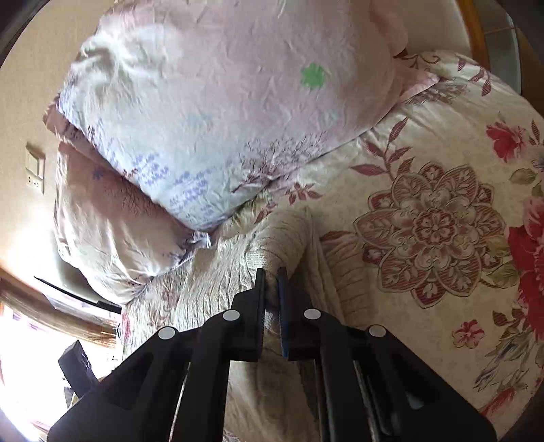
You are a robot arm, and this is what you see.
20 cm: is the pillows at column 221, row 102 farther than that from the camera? No.
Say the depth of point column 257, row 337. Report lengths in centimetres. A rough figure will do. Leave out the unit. 7
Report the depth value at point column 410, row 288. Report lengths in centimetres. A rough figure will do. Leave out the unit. 14
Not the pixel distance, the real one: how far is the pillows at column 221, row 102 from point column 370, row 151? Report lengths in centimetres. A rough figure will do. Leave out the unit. 17
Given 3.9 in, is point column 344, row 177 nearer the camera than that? No.
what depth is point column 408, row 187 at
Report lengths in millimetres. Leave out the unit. 169
